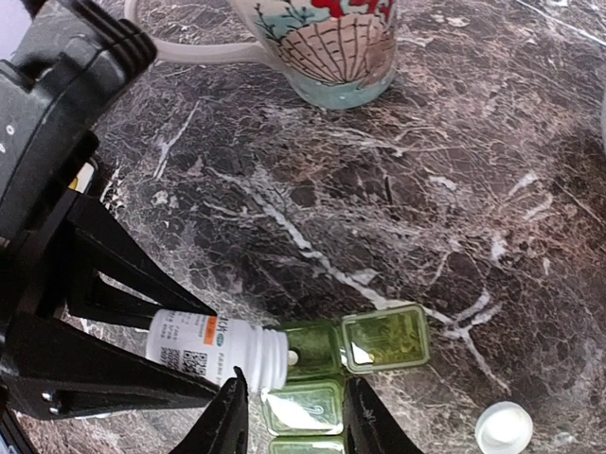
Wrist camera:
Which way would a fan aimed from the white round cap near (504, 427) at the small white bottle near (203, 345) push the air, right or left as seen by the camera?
left

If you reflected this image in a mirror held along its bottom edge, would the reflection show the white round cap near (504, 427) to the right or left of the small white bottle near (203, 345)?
right

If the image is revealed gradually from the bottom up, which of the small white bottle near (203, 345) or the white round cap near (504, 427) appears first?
the white round cap

